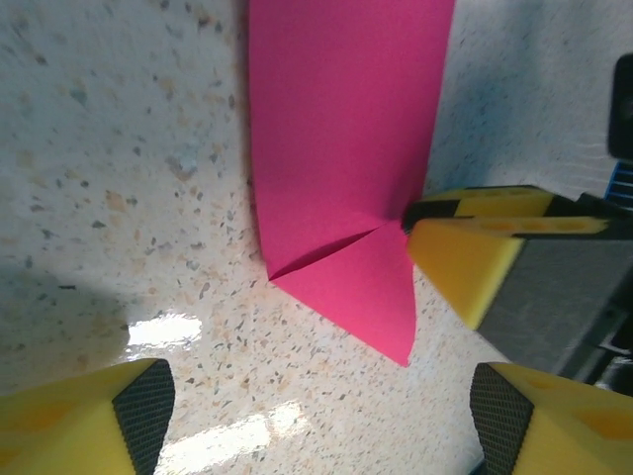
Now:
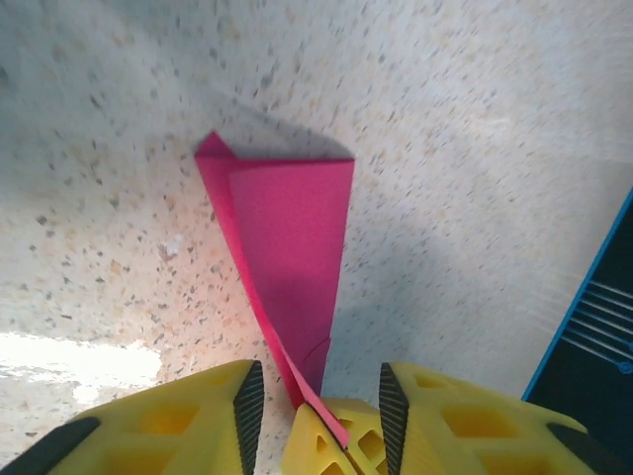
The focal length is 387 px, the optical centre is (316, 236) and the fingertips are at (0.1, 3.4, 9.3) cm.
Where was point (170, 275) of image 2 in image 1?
[196, 200]
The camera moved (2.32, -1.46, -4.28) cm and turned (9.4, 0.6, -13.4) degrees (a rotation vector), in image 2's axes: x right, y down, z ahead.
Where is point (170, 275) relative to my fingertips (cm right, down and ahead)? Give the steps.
Same point in image 1: (196, 200)
Lens distortion: small
With the camera's turn undone = (196, 200) rotated by (-9.4, -0.6, 13.4) degrees = (197, 236)
Shift in y = 236 - 275 = -39 px
Pixels from centre = 236 - 236 = 0 px
Depth = (focal length · move down - pixels from centre · move ahead) / shift = (387 · (-1.46) - 0 · (-4.28)) / (-39) = (-565.02 - 0) / (-39) = -565.02 / (-39) = 14.5 cm
Right of the camera = (x - centre x) · depth / focal length = (170 - 316) · 14.5 / 387 = -5.5 cm
Down from the camera = (y - centre y) · depth / focal length = (275 - 236) · 14.5 / 387 = 1.5 cm
Offset = (right, down, depth) - fingertips = (-5.5, 1.5, 14.5) - (0.1, 3.4, 9.3) = (-5.6, -1.9, 5.2) cm
Would the fingertips close on that exact spot? no
